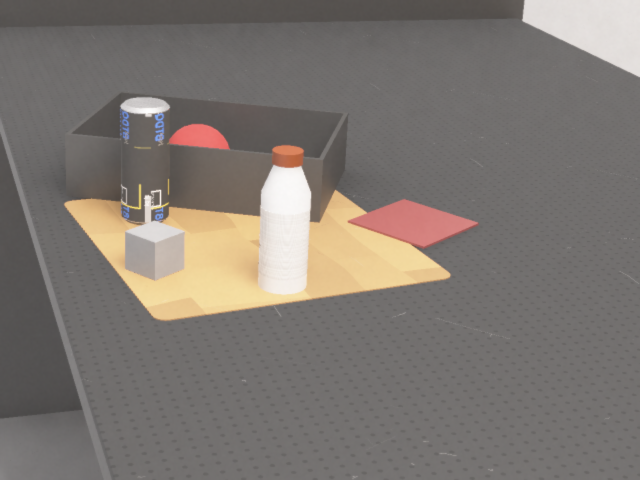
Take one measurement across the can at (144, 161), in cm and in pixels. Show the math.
Real size ≈ 5.1 cm
Opposite edges: (121, 161), (168, 161)
Size in pixels = 168 - 121 = 47 px
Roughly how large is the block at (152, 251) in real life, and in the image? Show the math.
Real size ≈ 5.9 cm
Opposite edges: (125, 251), (184, 251)
Size in pixels = 184 - 125 = 59 px
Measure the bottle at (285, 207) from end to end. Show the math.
Real size ≈ 14.6 cm
Opposite edges: (281, 293), (288, 146)
Size in pixels = √((288 - 281)² + (293 - 146)²) = 147 px
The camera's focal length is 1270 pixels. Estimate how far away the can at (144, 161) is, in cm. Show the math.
Distance from the camera = focal length × real size / size in pixels = 1270 × 5.1 / 47 = 137.8 cm
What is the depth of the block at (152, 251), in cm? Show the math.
Distance from the camera = focal length × real size / size in pixels = 1270 × 5.9 / 59 = 127.0 cm
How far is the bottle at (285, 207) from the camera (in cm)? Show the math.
Distance from the camera = focal length × real size / size in pixels = 1270 × 14.6 / 147 = 126.1 cm
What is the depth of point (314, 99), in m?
1.94
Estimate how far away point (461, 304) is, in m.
1.26
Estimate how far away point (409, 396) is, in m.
1.08
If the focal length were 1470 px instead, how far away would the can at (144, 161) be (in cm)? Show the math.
Distance from the camera = focal length × real size / size in pixels = 1470 × 5.1 / 47 = 159.5 cm
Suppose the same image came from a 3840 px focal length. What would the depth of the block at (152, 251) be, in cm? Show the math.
Distance from the camera = focal length × real size / size in pixels = 3840 × 5.9 / 59 = 384.0 cm
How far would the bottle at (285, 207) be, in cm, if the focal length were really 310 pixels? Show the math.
Distance from the camera = focal length × real size / size in pixels = 310 × 14.6 / 147 = 30.8 cm
